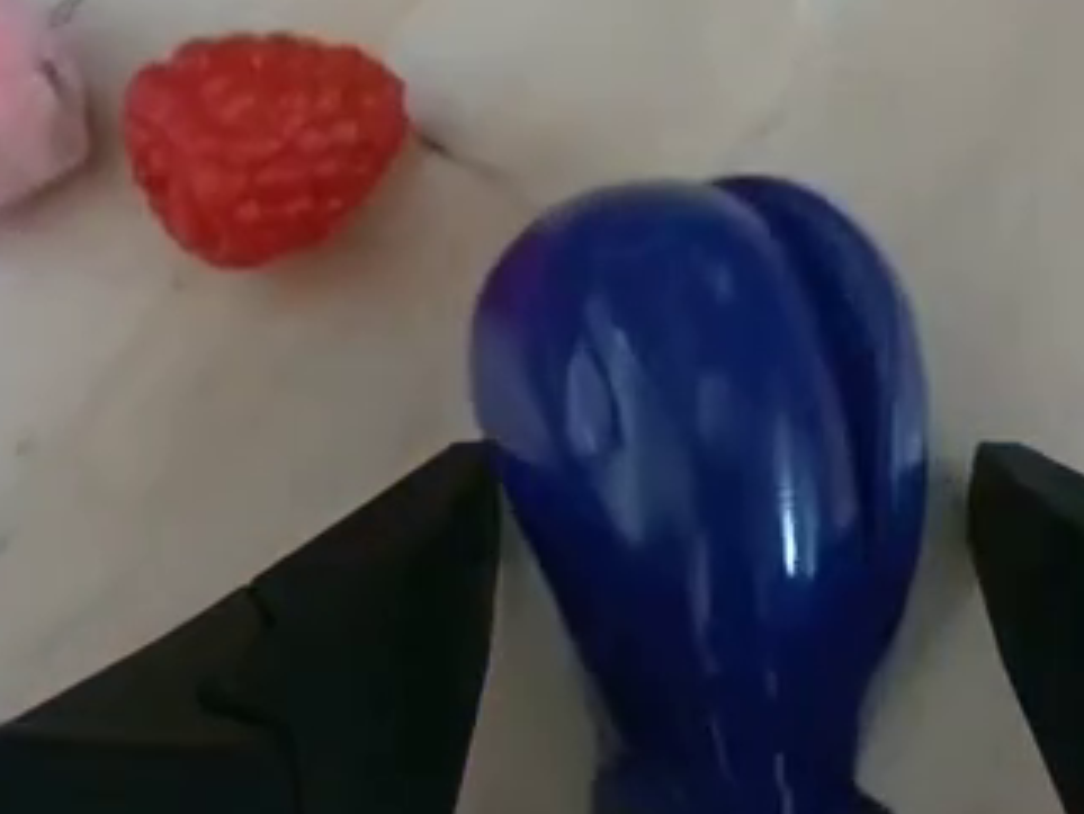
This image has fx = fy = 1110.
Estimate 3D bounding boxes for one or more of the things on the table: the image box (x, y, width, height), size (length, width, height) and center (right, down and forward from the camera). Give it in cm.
- red raspberry: [125, 34, 284, 233]; [2.4, 2.0, 1.9]; [-2.5, -2.4, 11.3] cm

